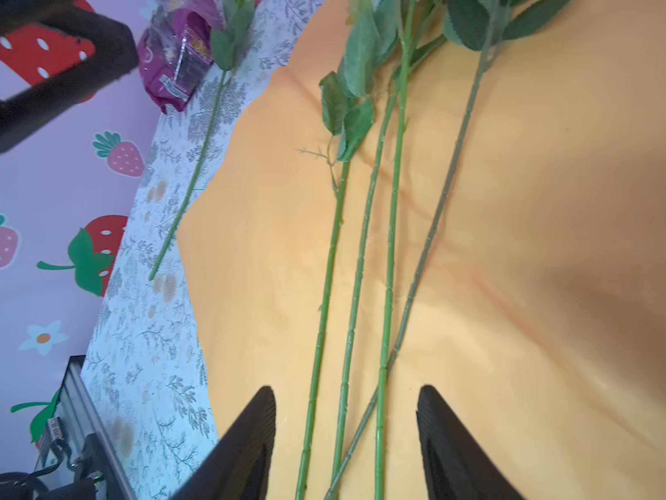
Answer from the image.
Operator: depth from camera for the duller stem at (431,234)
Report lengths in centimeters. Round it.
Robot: roughly 19 cm
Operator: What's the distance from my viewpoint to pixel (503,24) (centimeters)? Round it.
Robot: roughly 18 cm
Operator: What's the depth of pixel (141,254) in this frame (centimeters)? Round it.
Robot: roughly 50 cm
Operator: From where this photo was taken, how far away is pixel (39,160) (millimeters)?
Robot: roughly 517 mm
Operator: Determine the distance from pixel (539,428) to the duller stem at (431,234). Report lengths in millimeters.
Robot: roughly 116 mm
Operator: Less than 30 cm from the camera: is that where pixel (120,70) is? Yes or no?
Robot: yes
